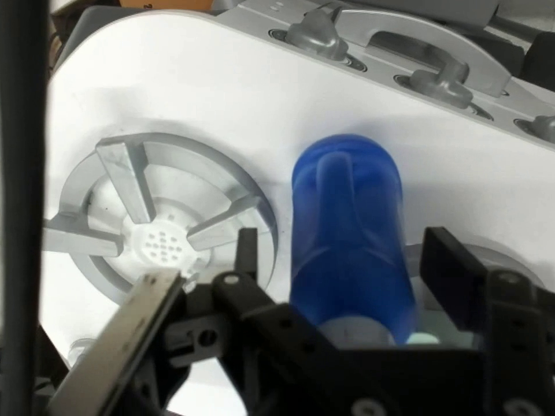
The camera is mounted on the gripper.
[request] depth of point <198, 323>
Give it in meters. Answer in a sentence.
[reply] Point <198, 323> lies at roughly 0.113 meters from the camera.
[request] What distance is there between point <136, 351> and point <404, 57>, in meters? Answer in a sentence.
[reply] The Euclidean distance from point <136, 351> to point <404, 57> measures 0.280 meters.
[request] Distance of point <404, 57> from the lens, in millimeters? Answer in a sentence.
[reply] The camera sees point <404, 57> at a depth of 303 millimeters.
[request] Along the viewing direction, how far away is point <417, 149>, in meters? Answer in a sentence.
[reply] The range from the camera to point <417, 149> is 0.204 meters.
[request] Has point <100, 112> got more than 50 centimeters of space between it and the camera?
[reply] no
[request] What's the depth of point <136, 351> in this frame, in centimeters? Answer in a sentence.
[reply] From where the picture was taken, point <136, 351> is about 9.1 centimeters away.
